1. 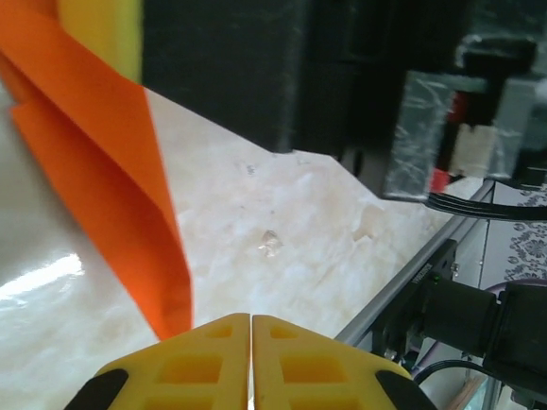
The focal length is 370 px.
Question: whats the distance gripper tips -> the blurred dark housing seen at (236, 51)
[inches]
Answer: approx. 2.6 in

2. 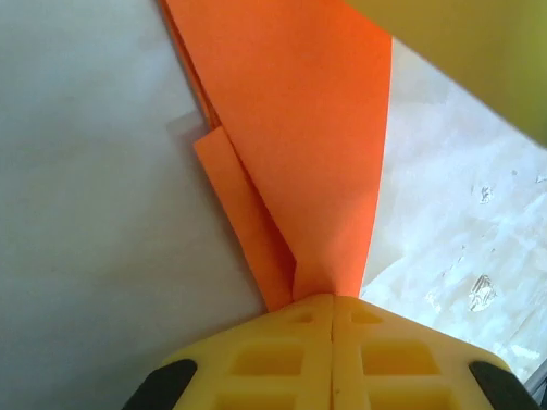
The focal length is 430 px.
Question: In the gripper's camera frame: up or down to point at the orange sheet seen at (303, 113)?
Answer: up

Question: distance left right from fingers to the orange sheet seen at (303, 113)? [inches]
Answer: 0.2 in to the left

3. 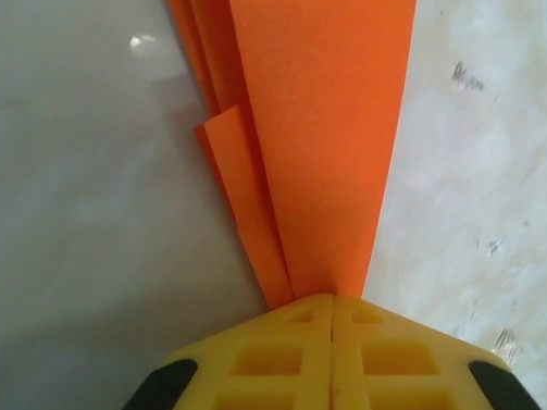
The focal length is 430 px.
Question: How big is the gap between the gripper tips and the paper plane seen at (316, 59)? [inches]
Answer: approx. 2.2 in

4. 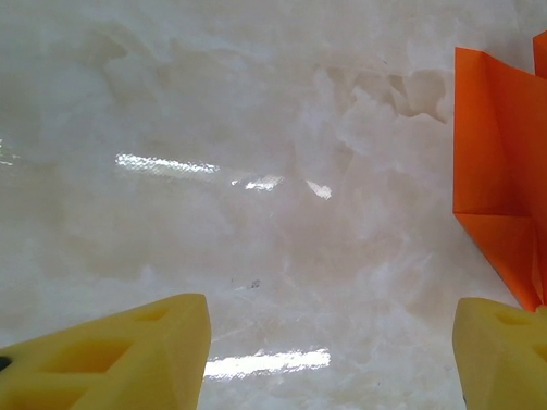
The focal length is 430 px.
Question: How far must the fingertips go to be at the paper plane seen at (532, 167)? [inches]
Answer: approx. 7.8 in

